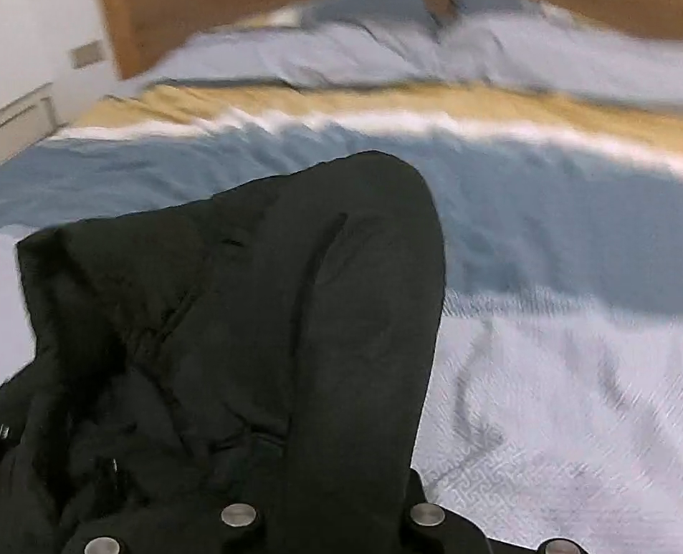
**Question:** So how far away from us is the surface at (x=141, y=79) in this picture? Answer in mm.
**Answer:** ~988 millimetres

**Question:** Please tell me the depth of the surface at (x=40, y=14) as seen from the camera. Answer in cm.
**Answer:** ~112.3 centimetres

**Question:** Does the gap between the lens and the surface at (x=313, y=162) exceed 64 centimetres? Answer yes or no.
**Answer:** No

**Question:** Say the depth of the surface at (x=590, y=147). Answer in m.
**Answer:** ~0.512 metres

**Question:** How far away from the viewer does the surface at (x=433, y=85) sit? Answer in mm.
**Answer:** ~715 millimetres

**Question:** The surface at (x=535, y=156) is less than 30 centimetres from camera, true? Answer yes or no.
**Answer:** No

